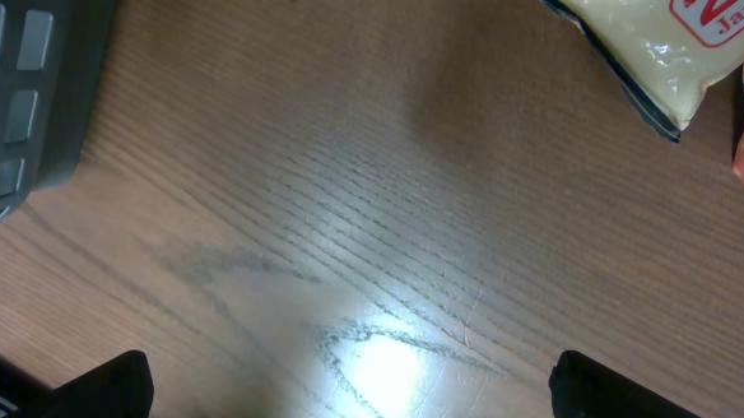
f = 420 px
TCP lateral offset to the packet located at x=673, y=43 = 105 mm to the right.
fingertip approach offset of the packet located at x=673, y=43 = 74 mm.
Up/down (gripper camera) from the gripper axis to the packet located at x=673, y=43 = Up.
